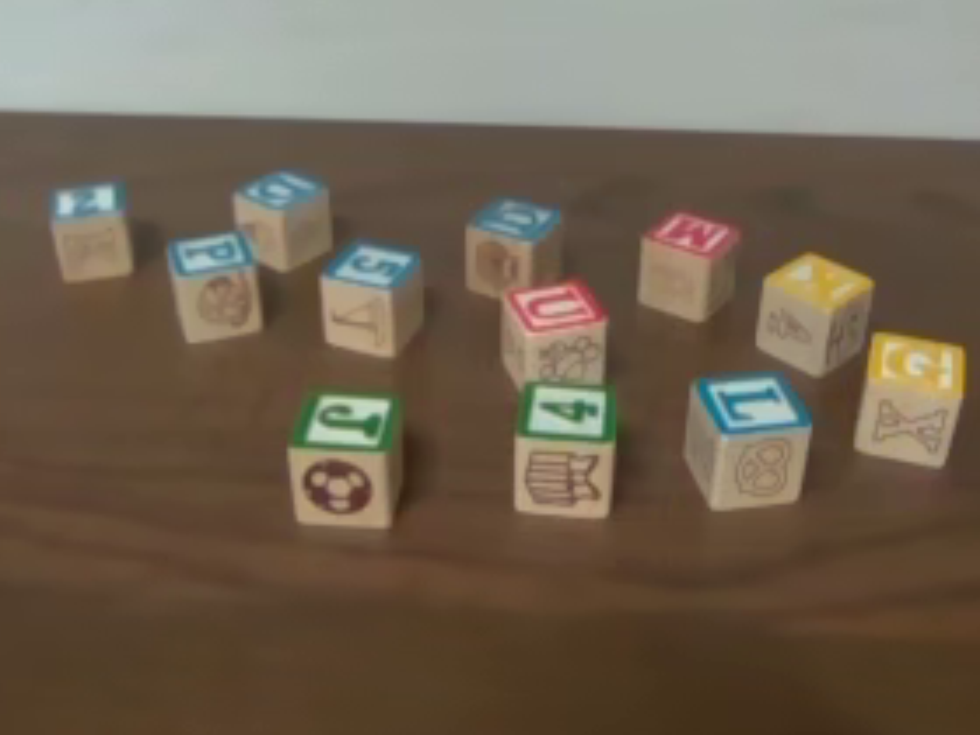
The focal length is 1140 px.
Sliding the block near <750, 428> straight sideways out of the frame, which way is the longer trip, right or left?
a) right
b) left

b) left

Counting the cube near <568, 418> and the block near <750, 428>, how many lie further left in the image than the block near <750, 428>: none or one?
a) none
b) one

b) one

